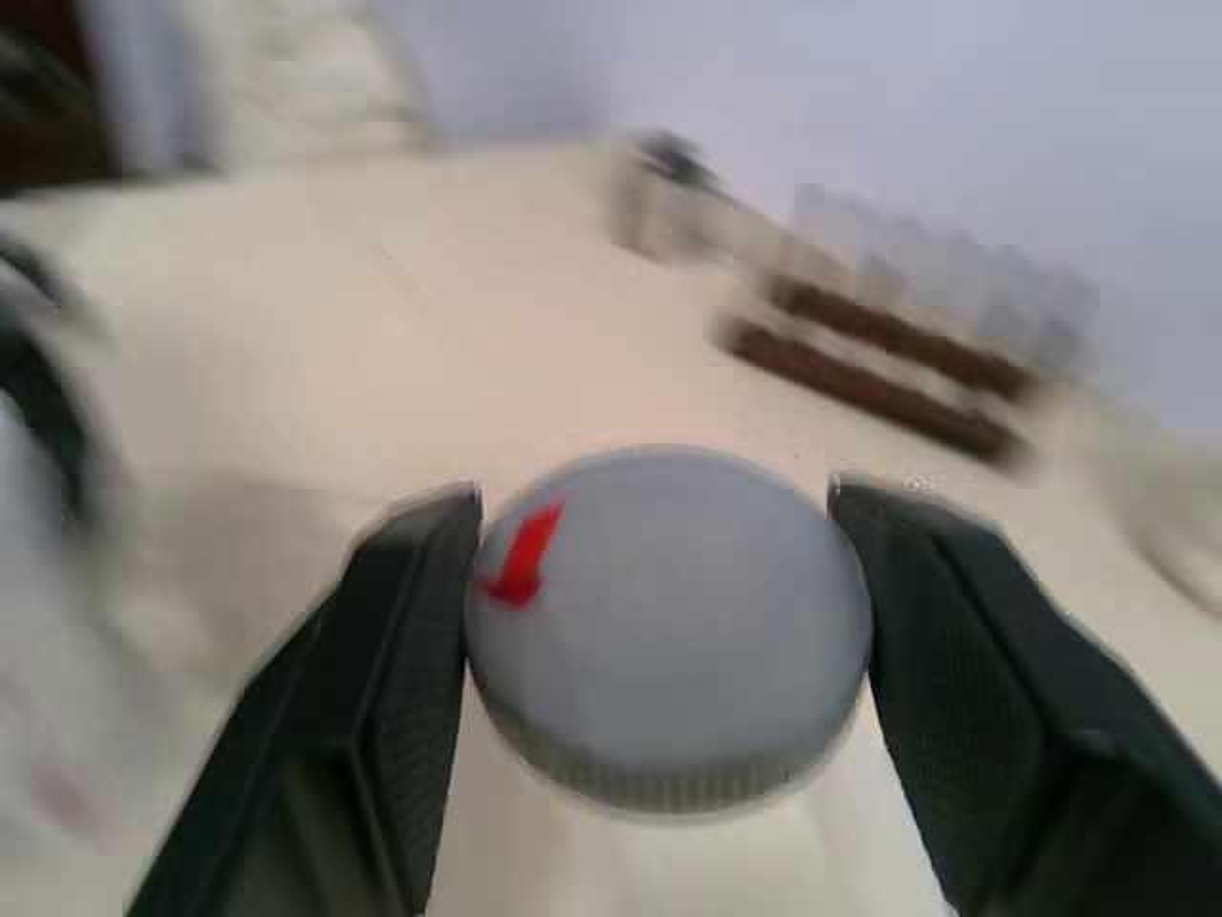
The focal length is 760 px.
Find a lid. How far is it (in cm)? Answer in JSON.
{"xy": [667, 640], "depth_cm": 8.1}
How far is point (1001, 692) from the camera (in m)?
0.06
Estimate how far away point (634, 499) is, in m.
0.10
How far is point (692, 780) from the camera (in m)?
0.07
